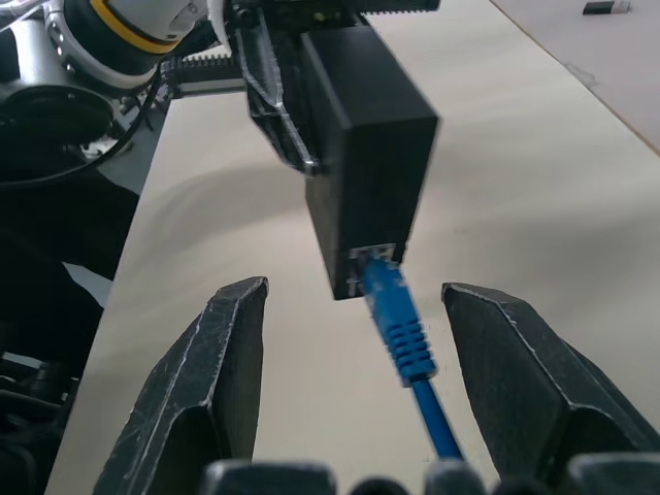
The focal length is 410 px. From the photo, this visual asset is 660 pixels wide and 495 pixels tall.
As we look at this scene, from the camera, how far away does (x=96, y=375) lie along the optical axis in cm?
27.2

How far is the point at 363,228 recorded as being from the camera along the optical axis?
11.0cm

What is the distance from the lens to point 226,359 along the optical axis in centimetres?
6.6

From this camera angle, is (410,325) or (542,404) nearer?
(542,404)

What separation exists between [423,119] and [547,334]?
2.00 inches

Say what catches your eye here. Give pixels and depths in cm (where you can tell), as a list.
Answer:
- box (363,144): 9.2 cm
- cable (397,321)

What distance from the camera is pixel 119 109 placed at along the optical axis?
28.7 cm

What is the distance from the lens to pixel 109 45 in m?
0.228

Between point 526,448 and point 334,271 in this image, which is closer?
point 526,448

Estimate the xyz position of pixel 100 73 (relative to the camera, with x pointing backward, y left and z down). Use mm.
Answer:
(-240, 134, -103)

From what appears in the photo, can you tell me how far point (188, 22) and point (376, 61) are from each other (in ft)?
0.570

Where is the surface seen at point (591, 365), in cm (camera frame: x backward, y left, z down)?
(-6.5, -4.3, 1.9)

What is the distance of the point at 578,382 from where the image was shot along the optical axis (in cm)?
6.2

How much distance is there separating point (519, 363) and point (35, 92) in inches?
11.27

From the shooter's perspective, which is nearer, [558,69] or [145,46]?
[145,46]

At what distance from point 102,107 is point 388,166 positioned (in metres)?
0.242

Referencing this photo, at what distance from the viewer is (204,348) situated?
0.067m

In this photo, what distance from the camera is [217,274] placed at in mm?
300
